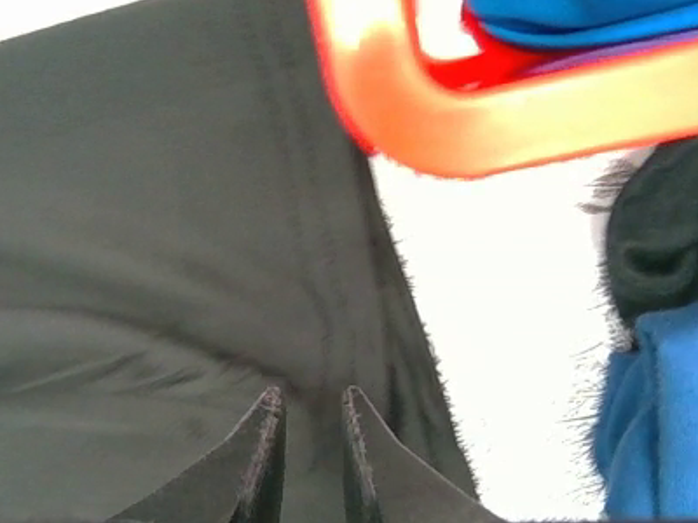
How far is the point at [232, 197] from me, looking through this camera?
About 19.0 cm from the camera.

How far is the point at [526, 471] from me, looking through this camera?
About 20.6 cm from the camera.

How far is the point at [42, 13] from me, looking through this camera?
About 18.0 cm from the camera.

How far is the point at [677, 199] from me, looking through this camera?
About 17.3 cm from the camera.

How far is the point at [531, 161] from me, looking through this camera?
About 10.8 cm from the camera.

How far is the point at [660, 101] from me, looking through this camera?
About 10.6 cm from the camera.

